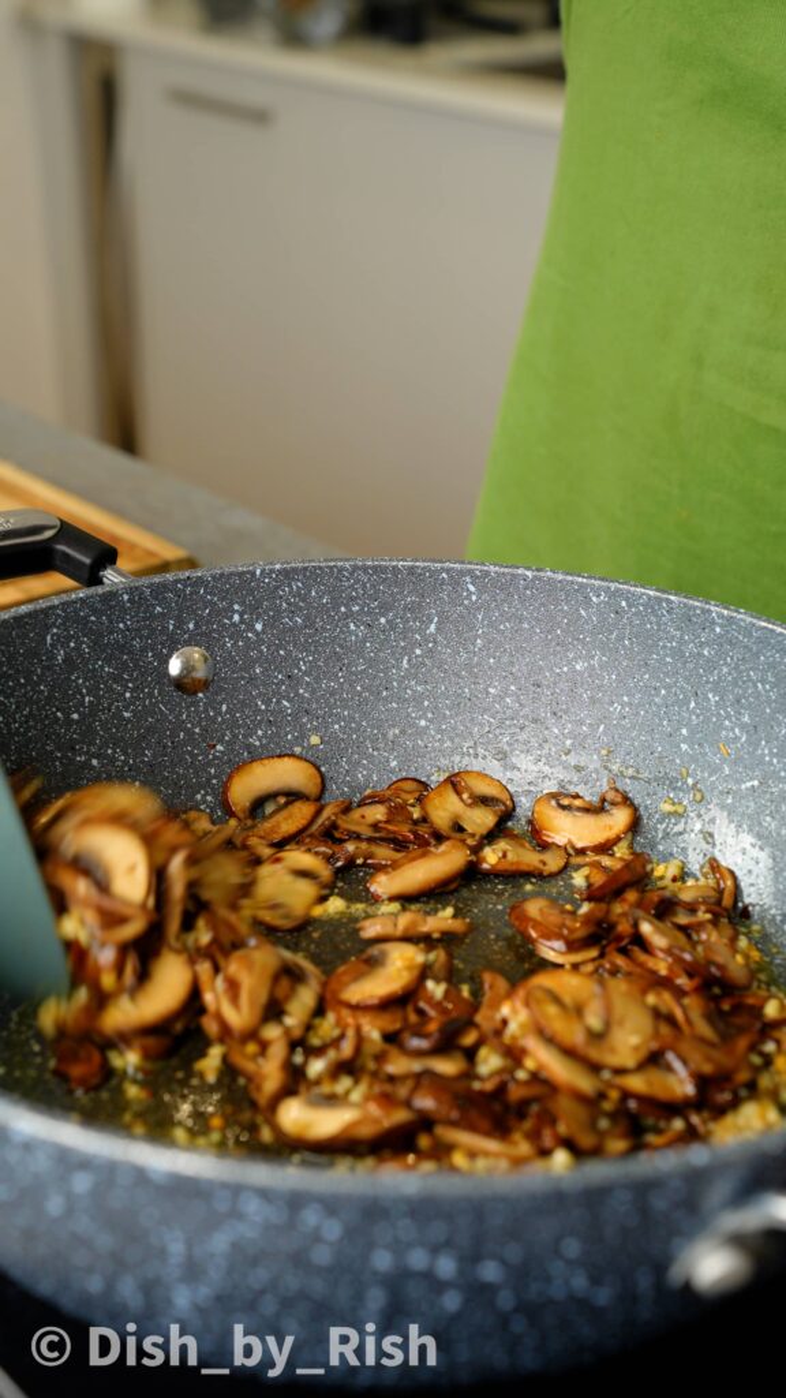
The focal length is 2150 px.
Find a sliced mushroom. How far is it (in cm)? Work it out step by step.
Pixel: (340, 1120)
Edge pixels: (274, 1120), (415, 1118)
Size in the image = sqrt((415 - 274)^2 + (1120 - 1118)^2) = 141 px
True size: about 4.0 cm
Distance from the camera = focal length * true size / size in the image = 2150 * 4.0 / 141 = 61.0 cm
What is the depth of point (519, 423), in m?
0.84
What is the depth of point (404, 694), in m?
0.72
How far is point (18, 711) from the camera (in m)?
0.69
